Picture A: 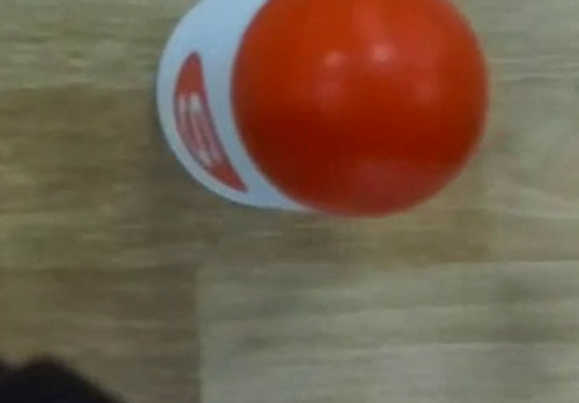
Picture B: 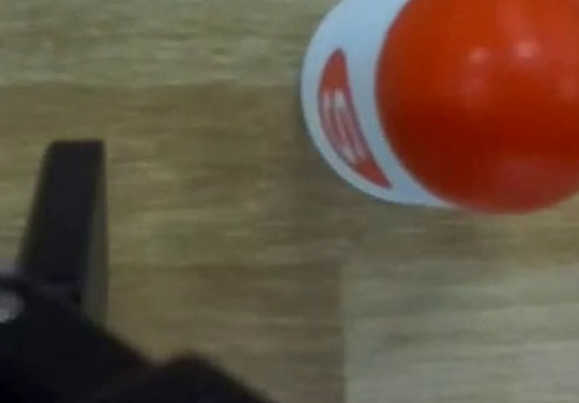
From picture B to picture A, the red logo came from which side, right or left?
Right
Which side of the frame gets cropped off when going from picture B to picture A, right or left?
Left
